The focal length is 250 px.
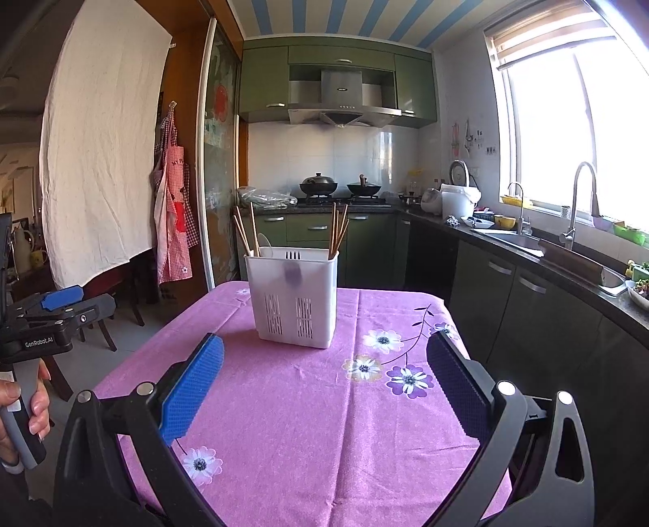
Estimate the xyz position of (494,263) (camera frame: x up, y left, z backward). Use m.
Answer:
(0.017, -0.674, -0.814)

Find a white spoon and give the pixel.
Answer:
[265, 243]

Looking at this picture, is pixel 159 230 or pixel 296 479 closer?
pixel 296 479

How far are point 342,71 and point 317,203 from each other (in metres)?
1.250

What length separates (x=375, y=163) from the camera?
2297 mm

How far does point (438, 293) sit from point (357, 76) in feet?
6.281

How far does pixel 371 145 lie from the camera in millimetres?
2241

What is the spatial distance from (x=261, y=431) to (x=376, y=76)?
258.4 centimetres

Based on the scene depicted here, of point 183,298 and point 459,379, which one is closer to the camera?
point 459,379

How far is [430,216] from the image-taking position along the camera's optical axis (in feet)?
4.885

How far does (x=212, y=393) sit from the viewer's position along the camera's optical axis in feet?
0.972

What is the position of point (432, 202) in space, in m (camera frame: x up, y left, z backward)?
(0.433, -0.733, -1.511)

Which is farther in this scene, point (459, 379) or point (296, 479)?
point (296, 479)

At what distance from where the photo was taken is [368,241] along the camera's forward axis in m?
1.972

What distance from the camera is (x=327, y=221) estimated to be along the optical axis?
190.0 centimetres

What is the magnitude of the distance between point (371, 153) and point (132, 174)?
2083mm

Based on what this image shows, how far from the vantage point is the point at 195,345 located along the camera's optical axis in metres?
0.402

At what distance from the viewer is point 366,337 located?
43.9 cm
